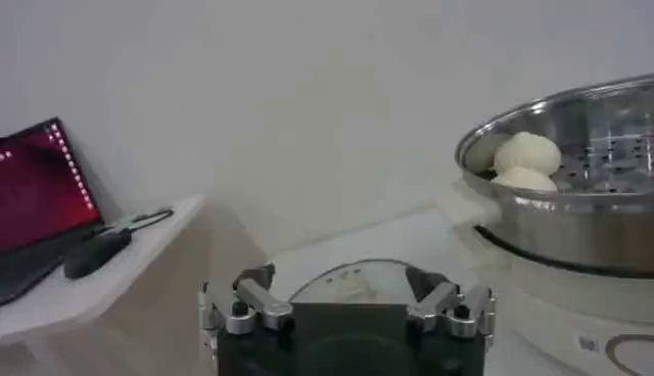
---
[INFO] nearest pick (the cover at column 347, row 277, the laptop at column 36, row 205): cover
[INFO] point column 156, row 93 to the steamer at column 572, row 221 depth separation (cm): 45
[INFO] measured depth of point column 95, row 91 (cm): 72
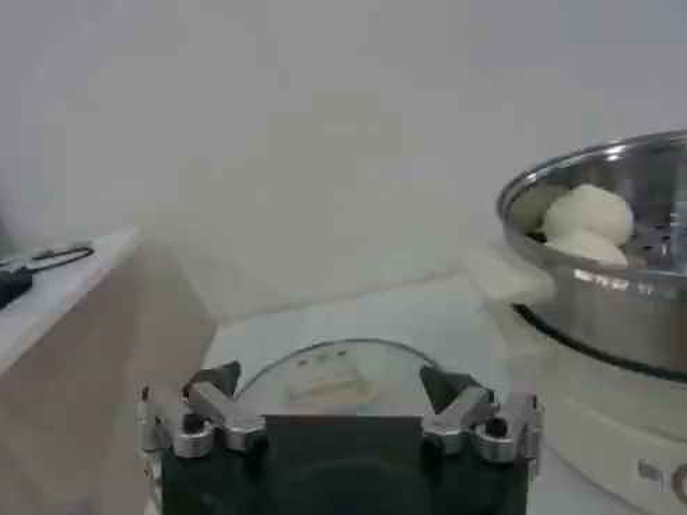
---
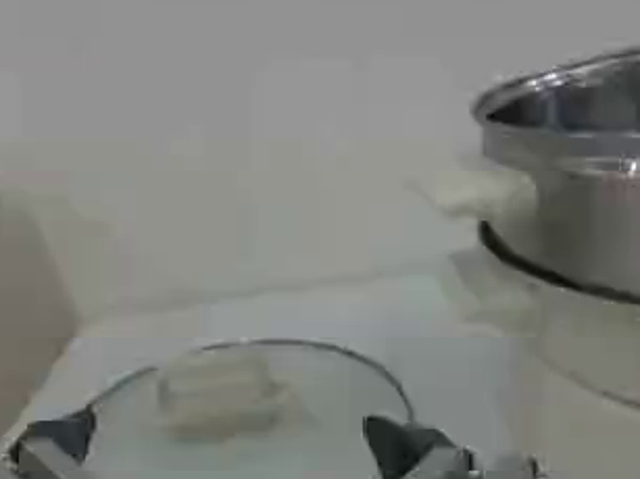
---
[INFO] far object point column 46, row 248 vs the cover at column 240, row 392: point column 46, row 248
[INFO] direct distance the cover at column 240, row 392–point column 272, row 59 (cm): 37
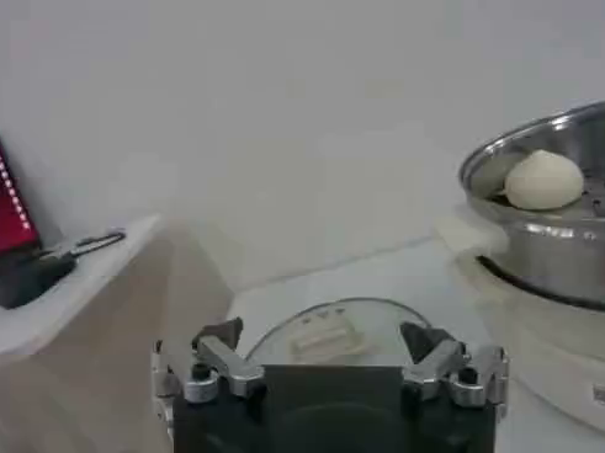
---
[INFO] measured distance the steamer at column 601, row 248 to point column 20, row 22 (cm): 88
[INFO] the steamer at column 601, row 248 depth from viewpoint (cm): 27
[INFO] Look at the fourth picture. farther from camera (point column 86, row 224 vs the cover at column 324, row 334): point column 86, row 224
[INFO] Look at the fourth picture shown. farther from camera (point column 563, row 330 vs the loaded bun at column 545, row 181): loaded bun at column 545, row 181
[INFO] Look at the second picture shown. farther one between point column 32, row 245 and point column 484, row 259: point column 32, row 245
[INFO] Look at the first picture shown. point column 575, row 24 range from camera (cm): 59
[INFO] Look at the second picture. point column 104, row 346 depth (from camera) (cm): 83
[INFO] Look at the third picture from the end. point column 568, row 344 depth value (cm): 34
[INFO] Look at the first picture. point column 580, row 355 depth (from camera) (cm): 33
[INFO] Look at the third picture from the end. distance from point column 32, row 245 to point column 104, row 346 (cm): 22
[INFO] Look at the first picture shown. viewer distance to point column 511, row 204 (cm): 30
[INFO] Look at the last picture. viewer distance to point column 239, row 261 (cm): 82
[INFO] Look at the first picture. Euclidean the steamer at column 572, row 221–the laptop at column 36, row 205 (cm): 100
